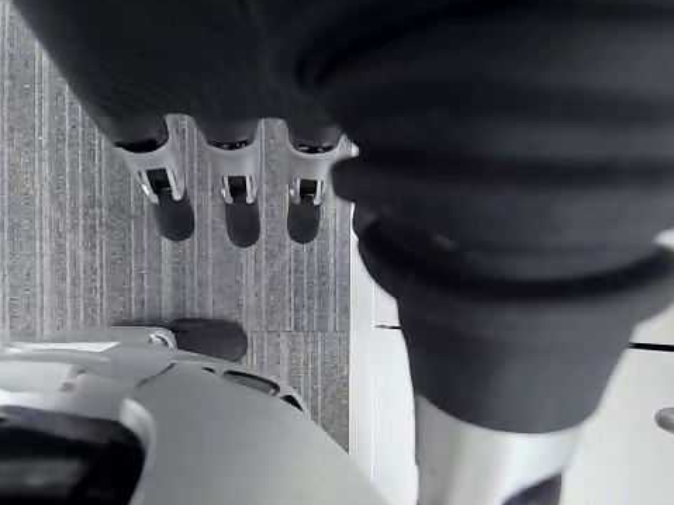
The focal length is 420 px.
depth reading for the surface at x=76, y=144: 57.8 centimetres
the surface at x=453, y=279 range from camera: 6.3 centimetres
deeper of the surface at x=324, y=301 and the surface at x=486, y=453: the surface at x=324, y=301
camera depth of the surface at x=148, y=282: 59.3 centimetres
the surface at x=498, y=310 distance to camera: 6.0 centimetres
